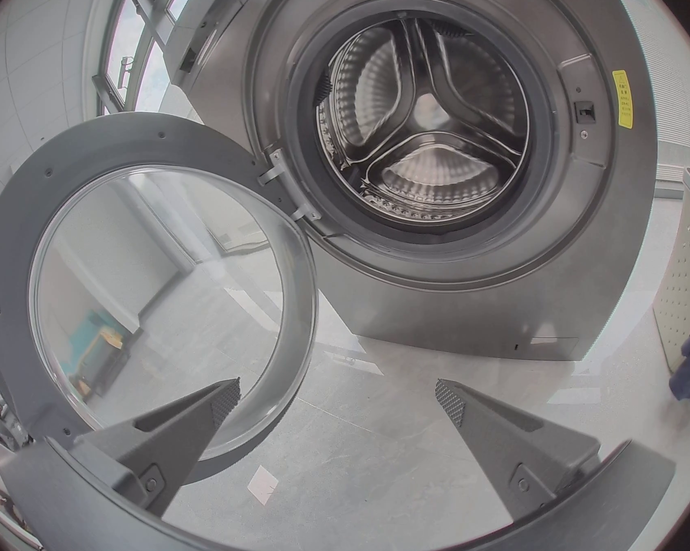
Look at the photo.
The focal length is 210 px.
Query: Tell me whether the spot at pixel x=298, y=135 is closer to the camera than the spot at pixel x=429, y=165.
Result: Yes.
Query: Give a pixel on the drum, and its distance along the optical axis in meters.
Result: x=429, y=126, 0.394 meters
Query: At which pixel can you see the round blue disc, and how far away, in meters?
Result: Not in frame.
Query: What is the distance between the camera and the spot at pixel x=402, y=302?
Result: 0.410 meters.
